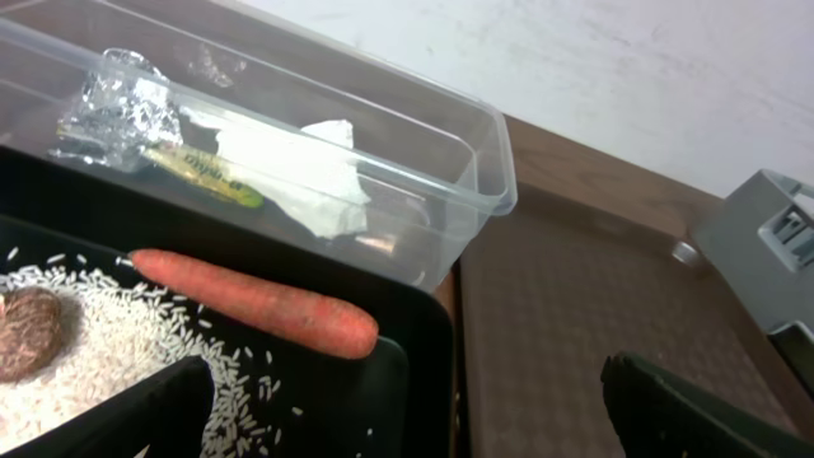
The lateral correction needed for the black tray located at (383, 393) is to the left.
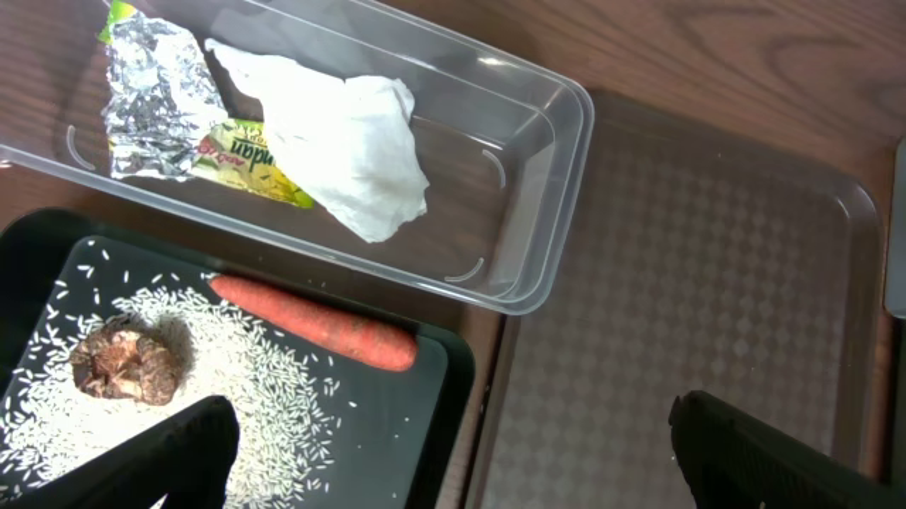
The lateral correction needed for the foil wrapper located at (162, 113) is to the left.
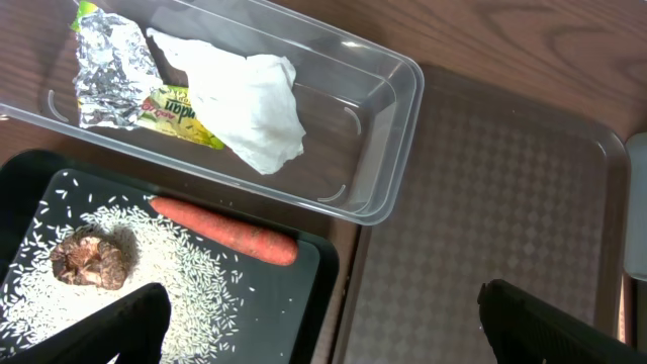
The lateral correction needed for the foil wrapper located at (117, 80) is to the left.
